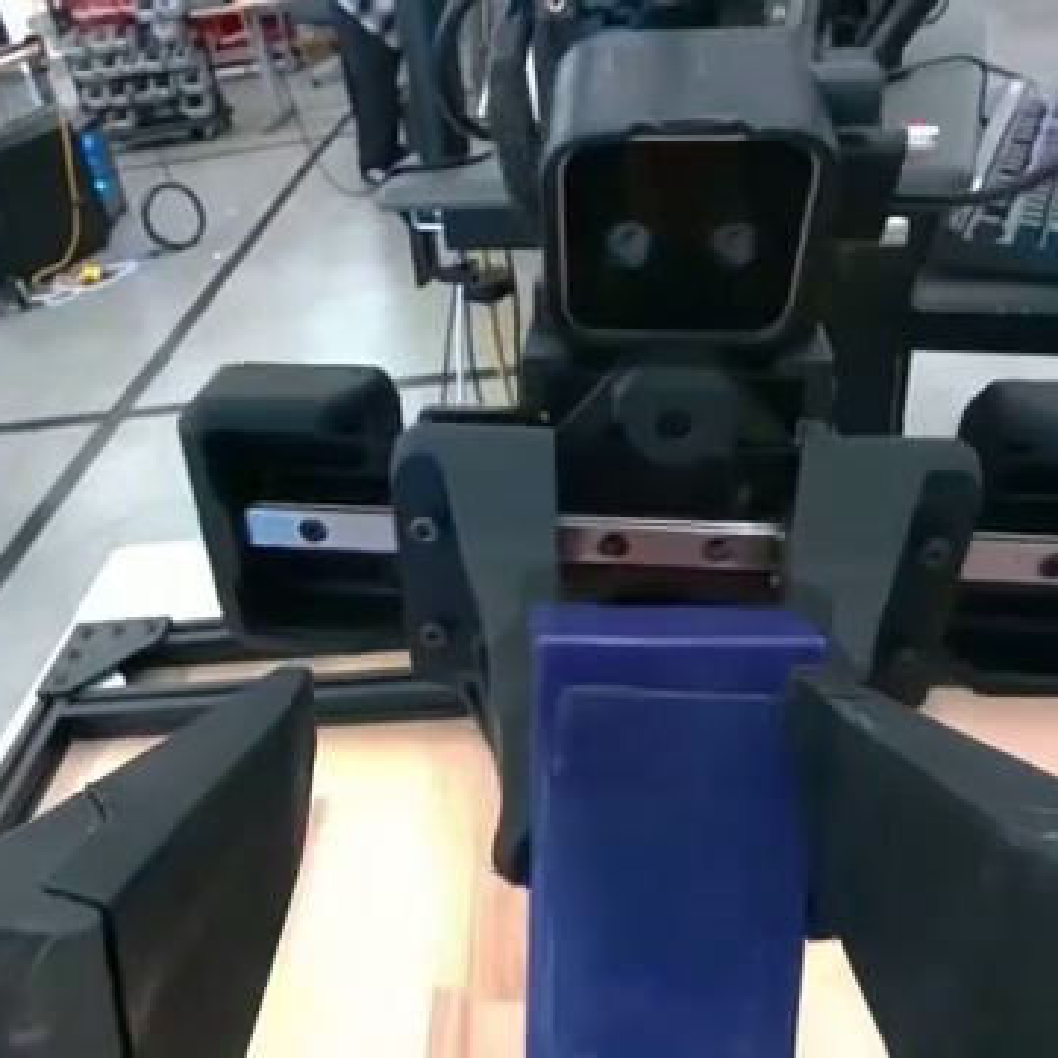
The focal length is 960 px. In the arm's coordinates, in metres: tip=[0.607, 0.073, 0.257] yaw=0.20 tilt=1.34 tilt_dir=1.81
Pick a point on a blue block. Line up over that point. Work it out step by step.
Blue block: at (668, 886)
Going straight down, the gripper lands at: (562, 768)
Error right in the picture ≈ 0.011 m
Error up in the picture ≈ -0.008 m
Picture right, in the arm's axes = (cos(yaw), sin(yaw)) = (cos(0.20), sin(0.20)) = (0.980, 0.199)
Picture up, in the arm's axes = (-sin(yaw), cos(yaw)) = (-0.199, 0.980)
Move = error right × picture right + error up × picture up = 0.011 × (0.980, 0.199) + (-0.008) × (-0.199, 0.980) = (0.012, -0.006) m
Goal = tip + move = (0.607, 0.073) + (0.012, -0.006) = (0.619, 0.067) m
Distance to move = √(0.012² + (-0.006)²) = 0.013 m
Lined up to begin with (within 0.02 m)? 0.013 < 0.02, so yes
